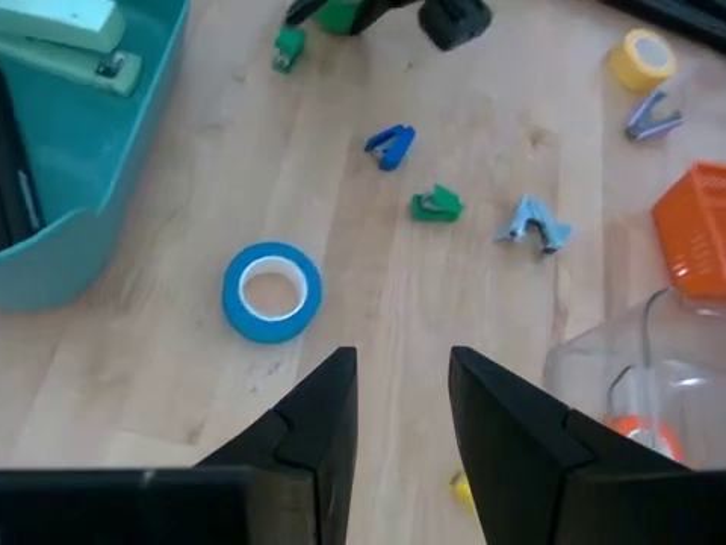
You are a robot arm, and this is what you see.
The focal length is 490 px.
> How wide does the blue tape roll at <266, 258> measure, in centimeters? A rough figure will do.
6 centimeters
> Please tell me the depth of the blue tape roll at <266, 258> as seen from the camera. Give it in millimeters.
312 millimeters
